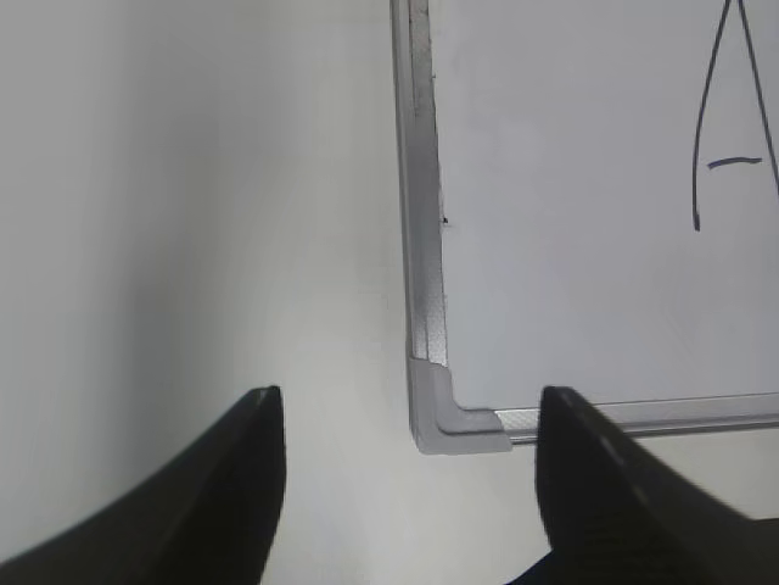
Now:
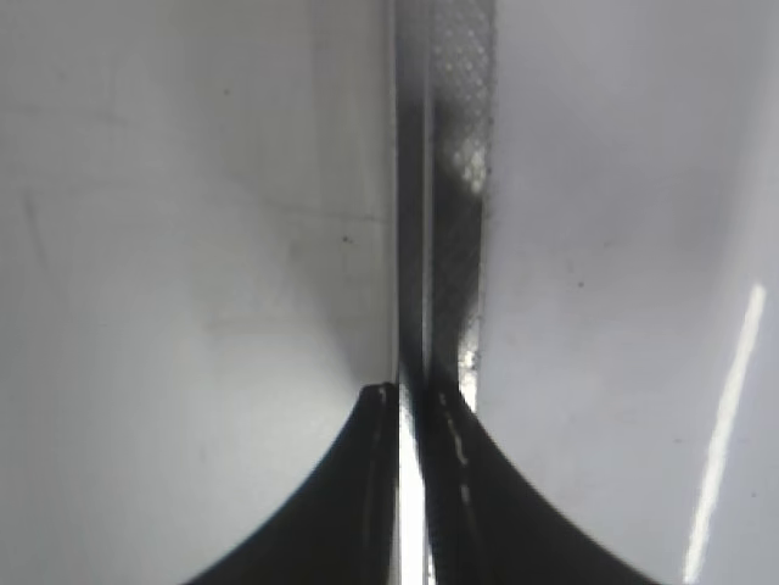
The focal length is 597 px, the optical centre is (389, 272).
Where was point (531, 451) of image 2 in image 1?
[448, 71]
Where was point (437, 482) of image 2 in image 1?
on the gripper
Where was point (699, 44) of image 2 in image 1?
out of view
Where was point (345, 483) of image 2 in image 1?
on the gripper
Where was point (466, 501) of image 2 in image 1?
on the gripper
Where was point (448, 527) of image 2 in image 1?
on the gripper
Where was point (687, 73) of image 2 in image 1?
out of view
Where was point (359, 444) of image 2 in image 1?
on the gripper
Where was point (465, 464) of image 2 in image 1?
on the gripper
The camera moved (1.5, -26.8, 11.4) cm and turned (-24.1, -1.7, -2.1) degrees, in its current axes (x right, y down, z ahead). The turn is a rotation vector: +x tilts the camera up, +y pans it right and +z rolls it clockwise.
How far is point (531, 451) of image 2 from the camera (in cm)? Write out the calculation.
Match in image 1: (448, 71)
Lens distortion: small
With the camera's turn undone = (448, 71) rotated by (24.1, 1.7, 2.1) degrees = (501, -277)
Shift in y = -277 - 451 = -728 px
Pixels from centre = -277 - 272 = -549 px
Depth = (focal length · move down - pixels from centre · move ahead) / shift = (597 · (-26.8) - (-549) · 11.4) / (-728) = (-15999.6 - (-6258.6)) / (-728) = -9741 / (-728) = 13.4 cm
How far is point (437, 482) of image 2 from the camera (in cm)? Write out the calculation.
Match in image 1: it moves with the camera, so can't triangulate
Depth ≈ 9.6 cm
